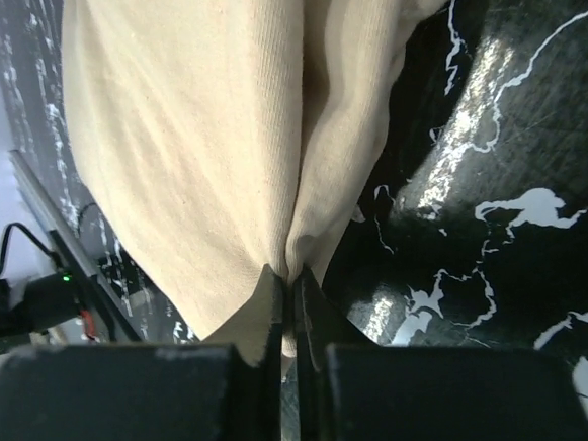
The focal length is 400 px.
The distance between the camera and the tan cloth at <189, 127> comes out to 16 centimeters.
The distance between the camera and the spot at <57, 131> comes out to 39 centimeters.
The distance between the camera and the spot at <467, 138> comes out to 10 centimeters.
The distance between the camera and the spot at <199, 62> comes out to 14 centimeters.
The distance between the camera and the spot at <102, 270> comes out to 42 centimeters.
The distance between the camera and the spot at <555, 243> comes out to 9 centimeters.
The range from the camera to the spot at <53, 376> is 3 centimeters.
